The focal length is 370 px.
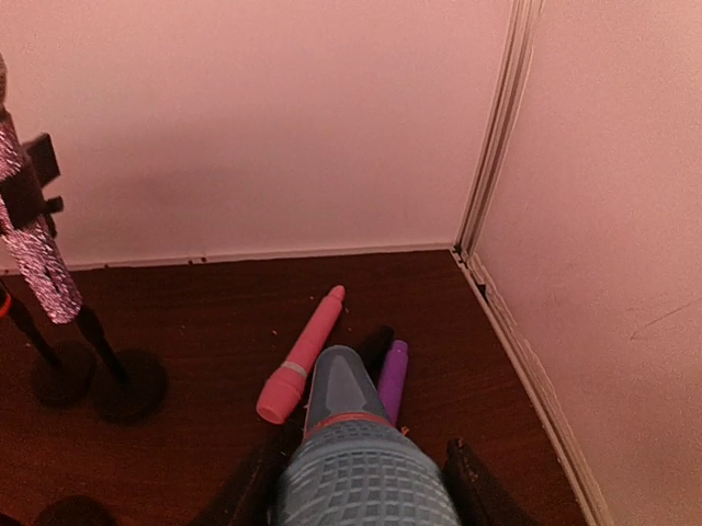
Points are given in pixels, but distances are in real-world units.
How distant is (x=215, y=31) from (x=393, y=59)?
0.837 ft

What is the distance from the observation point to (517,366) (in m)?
0.49

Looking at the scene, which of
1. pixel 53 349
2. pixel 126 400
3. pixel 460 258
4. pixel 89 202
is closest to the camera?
pixel 126 400

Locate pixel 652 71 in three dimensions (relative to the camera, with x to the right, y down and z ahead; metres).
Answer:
(0.321, -0.205, 0.278)

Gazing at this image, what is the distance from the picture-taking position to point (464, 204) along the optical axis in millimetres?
678

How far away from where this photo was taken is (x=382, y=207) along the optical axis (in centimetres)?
64.9

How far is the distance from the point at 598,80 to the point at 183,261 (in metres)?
0.71

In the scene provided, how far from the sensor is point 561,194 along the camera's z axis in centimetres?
46.7

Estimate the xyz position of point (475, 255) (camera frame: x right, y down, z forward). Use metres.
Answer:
(0.236, -0.009, 0.714)

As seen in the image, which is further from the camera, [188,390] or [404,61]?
[404,61]

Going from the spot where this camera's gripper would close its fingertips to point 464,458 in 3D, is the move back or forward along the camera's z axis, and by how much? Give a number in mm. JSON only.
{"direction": "back", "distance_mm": 19}

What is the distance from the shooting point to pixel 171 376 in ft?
1.42

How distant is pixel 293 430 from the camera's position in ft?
1.19

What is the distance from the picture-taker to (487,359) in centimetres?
49.8

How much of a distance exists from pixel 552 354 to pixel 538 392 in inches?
2.57

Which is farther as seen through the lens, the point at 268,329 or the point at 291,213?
the point at 291,213

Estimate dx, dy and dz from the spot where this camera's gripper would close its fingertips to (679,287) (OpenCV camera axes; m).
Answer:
(0.332, -0.026, 0.191)

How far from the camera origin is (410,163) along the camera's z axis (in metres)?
0.60

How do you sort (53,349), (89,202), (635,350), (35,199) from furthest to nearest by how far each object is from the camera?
(89,202)
(53,349)
(635,350)
(35,199)

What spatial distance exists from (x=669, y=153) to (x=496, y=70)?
32.3cm

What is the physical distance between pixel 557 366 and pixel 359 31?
56.1 cm

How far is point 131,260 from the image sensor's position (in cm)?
60.7

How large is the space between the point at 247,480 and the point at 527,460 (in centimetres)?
43.5

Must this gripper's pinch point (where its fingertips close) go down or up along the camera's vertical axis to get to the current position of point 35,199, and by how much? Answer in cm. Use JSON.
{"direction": "up", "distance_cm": 9.8}

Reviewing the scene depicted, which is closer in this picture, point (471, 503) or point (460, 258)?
point (471, 503)

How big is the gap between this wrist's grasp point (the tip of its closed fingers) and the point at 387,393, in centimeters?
34.1

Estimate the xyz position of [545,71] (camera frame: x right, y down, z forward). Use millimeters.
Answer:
(280, -279, 453)
